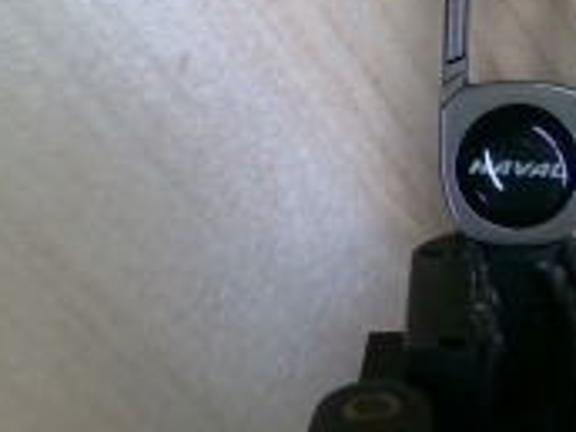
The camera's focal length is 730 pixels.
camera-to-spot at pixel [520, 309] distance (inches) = 3.4
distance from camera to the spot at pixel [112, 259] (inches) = 4.8
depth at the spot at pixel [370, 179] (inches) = 4.4
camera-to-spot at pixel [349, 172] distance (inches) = 4.4
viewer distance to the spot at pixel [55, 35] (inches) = 4.6
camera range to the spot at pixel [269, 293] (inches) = 4.7
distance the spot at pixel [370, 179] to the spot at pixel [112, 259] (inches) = 1.7
